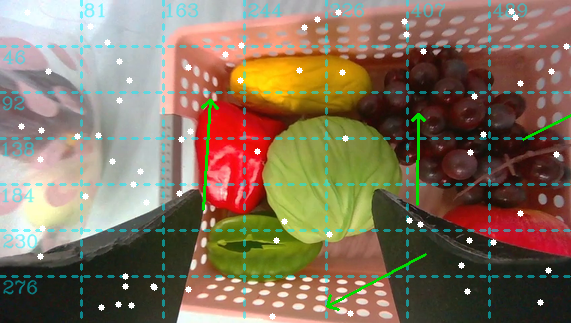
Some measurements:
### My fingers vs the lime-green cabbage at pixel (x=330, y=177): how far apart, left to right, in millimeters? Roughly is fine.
About 27 millimetres right, I think.

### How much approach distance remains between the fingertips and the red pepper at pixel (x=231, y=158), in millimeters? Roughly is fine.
Roughly 62 millimetres.

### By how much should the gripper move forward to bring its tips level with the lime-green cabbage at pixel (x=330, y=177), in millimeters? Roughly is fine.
25 millimetres more.

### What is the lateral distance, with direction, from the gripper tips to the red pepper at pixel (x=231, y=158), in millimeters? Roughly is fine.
About 43 millimetres left, I think.

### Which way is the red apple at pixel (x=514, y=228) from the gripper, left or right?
The answer is right.

